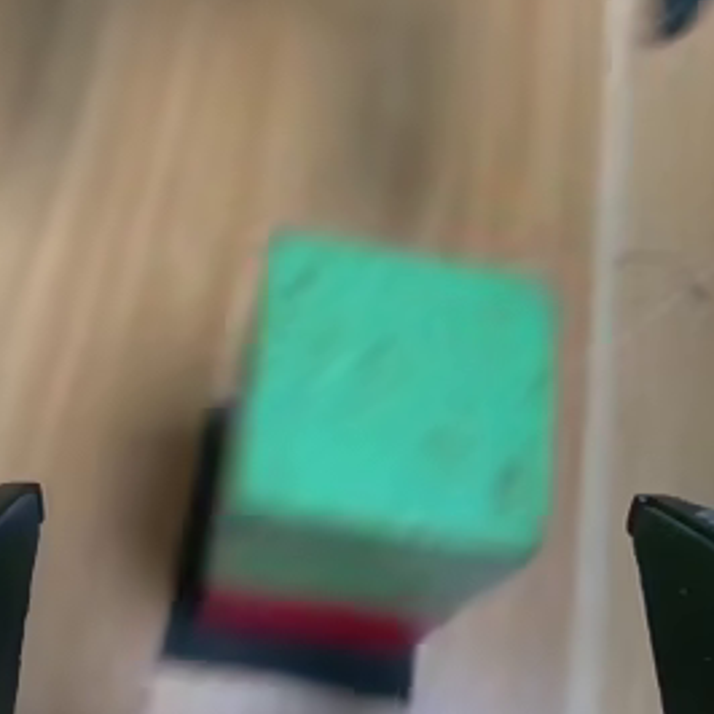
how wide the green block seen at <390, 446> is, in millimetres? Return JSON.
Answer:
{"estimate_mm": 43}
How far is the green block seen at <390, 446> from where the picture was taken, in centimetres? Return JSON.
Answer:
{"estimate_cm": 14.0}
